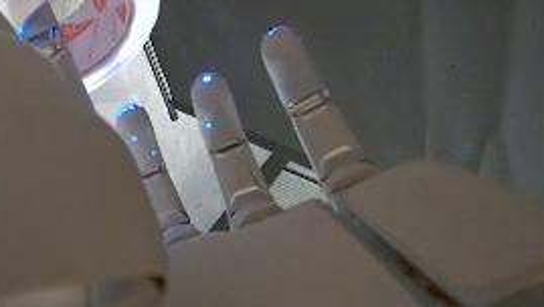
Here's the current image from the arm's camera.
Point [282, 140] lies at roughly nine hundred eighteen millimetres from the camera.
Of point [199, 200] and point [532, 166], the lower depth value goes to point [532, 166].
The depth of point [110, 61] is one hundred fifty-two millimetres.
The depth of point [203, 23] is eight hundred thirty-six millimetres.
The distance from the camera to point [488, 144] is six hundred fifty-three millimetres.
The estimated depth of point [100, 55] from the camera is one hundred fifty-one millimetres.
Point [100, 55] and point [110, 61] sit about four millimetres from each other.
